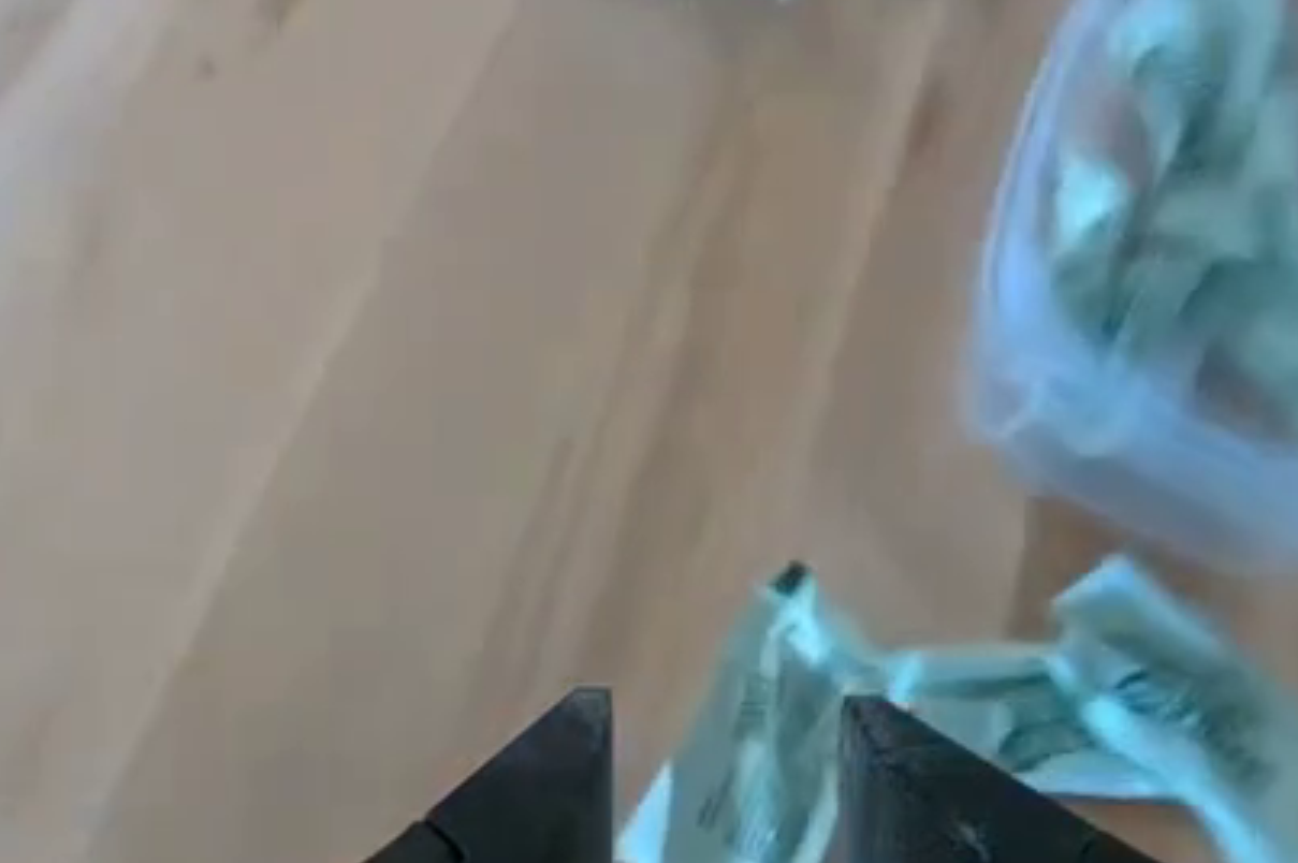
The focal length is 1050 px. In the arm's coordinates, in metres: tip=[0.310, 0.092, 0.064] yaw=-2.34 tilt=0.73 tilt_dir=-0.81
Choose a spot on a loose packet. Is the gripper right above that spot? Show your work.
Loose packet: pixel (742, 771)
Where the gripper would land: (695, 836)
Error right in the image ≈ 0.008 m
Error up in the image ≈ 0.010 m
Image right, in the arm's axes = (cos(yaw), sin(yaw)) = (cos(-2.34), sin(-2.34)) = (-0.696, -0.718)
Image up, in the arm's axes = (-sin(yaw), cos(yaw)) = (0.718, -0.696)
Move = error right × image right + error up × image up = 0.008 × (-0.696, -0.718) + 0.010 × (0.718, -0.696) = (0.002, -0.013) m
Target = tip + move = (0.310, 0.092) + (0.002, -0.013) = (0.312, 0.079) m
Distance to move = √(0.002² + (-0.013)²) = 0.013 m
Lined up (within 0.02 m)? 0.013 < 0.02, so yes
